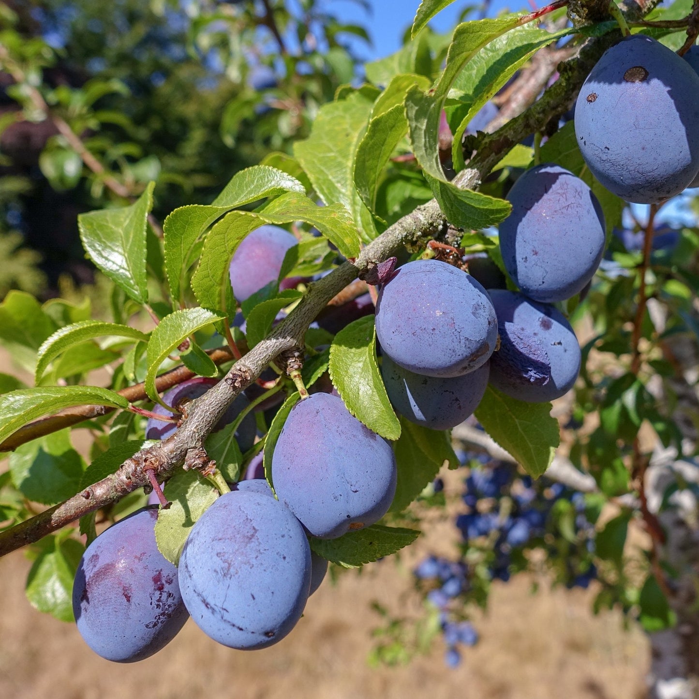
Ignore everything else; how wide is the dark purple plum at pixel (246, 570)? 3.4 cm
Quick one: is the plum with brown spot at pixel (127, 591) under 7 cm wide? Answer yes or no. Yes
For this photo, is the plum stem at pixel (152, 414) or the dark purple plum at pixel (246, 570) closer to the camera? The dark purple plum
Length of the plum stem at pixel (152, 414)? 1.6 cm
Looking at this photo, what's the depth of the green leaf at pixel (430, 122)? 22.1 cm
